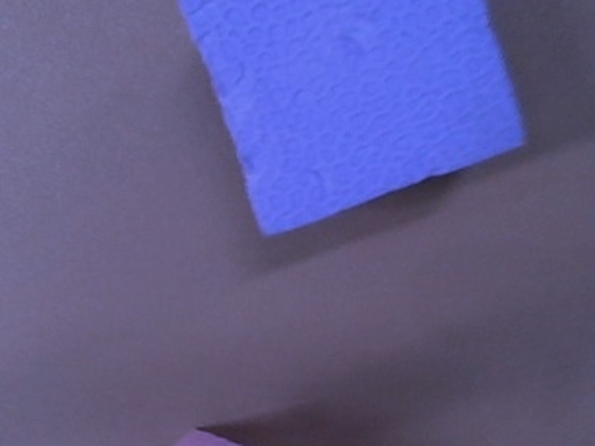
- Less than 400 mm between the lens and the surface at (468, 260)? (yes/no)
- Yes.
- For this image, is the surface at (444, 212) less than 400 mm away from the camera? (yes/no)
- Yes.
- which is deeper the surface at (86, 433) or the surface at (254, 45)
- The surface at (86, 433).
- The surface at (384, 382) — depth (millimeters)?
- 231 mm.
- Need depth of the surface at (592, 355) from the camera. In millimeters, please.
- 225 mm.
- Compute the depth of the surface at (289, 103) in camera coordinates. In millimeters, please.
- 162 mm.
